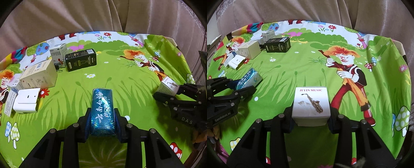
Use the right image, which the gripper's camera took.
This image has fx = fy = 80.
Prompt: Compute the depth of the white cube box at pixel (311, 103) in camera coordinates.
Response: 3 inches

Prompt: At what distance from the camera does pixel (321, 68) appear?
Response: 7 inches

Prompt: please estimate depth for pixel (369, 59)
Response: 8 inches

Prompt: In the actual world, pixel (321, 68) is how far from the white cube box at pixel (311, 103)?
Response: 5 inches

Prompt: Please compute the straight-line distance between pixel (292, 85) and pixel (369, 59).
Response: 10 inches

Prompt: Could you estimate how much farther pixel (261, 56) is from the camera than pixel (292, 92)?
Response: 3 inches

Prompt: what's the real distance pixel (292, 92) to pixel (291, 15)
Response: 19 inches

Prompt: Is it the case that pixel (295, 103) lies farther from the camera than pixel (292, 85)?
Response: No

